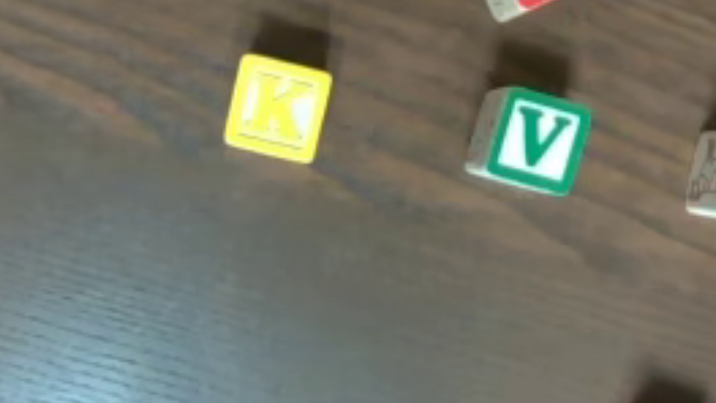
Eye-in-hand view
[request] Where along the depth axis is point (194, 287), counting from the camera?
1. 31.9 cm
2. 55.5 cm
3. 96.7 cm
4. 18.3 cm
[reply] 1
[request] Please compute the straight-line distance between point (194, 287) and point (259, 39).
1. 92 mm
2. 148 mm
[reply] 1
